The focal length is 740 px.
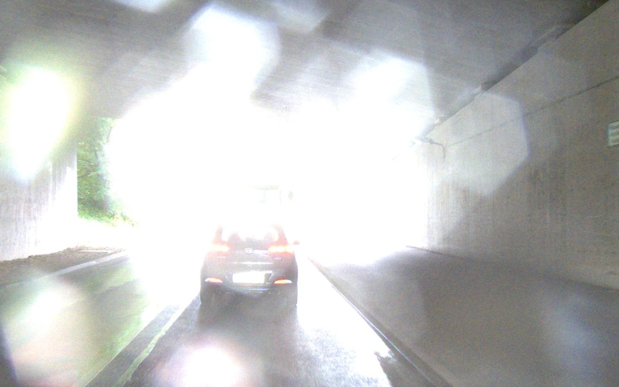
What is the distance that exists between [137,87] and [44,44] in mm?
4954

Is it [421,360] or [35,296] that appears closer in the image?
[421,360]

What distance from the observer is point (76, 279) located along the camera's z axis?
55.3 feet

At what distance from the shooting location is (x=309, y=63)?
20.7 meters

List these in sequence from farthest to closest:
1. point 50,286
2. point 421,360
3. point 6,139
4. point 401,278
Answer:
point 6,139
point 401,278
point 50,286
point 421,360

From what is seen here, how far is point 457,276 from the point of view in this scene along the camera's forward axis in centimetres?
1694

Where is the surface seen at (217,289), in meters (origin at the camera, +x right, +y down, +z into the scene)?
(-1.52, 1.50, 12.13)

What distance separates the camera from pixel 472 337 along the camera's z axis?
8816 mm

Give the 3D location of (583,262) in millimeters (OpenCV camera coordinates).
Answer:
(5643, 1373, 15588)

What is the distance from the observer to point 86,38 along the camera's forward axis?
18.4 m

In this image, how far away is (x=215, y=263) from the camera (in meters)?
12.1

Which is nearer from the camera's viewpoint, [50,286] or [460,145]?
[50,286]

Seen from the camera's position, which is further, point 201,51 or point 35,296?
point 201,51

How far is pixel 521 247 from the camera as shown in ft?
62.9

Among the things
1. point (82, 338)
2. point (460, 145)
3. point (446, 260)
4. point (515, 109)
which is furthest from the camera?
point (460, 145)

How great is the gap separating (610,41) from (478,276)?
5.46m

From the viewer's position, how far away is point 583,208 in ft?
51.1

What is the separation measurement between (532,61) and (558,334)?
10.9 m

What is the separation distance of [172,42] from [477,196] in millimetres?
10294

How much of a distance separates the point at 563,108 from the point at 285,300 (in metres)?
8.20

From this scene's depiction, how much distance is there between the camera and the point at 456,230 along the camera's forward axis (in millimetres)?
25404

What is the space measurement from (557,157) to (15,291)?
11.9 meters

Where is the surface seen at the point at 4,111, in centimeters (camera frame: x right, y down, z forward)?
(-875, -226, 2088)
